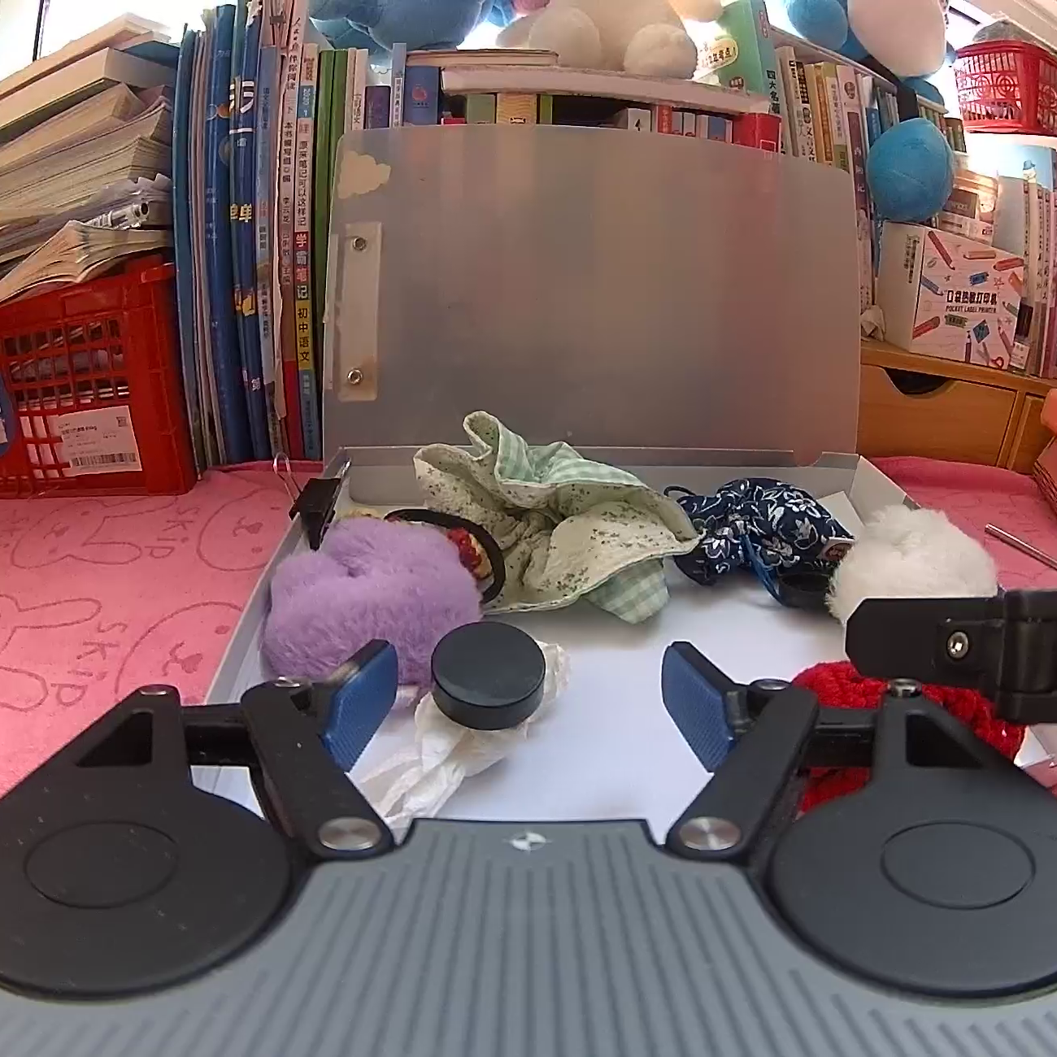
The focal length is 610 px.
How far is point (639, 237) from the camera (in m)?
0.31
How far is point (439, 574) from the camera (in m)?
0.21
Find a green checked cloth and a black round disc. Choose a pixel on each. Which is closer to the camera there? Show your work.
Green checked cloth: pixel (579, 526), depth ≈ 23.6 cm
Black round disc: pixel (489, 669), depth ≈ 16.7 cm
Compare the depths: 16.7 < 23.6
Answer: black round disc
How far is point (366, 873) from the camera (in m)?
0.05
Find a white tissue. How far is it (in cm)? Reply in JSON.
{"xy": [416, 780], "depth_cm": 14.7}
